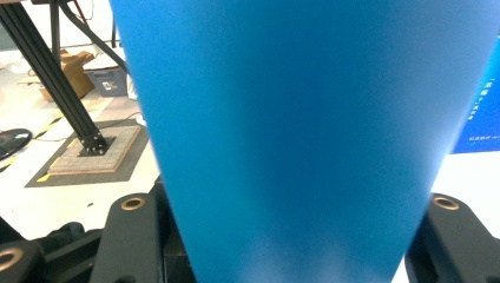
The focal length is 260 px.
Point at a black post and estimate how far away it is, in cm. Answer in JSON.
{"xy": [52, 77], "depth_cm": 121.0}
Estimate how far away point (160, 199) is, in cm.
8.2
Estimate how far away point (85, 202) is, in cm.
124.3
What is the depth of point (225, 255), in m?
0.063
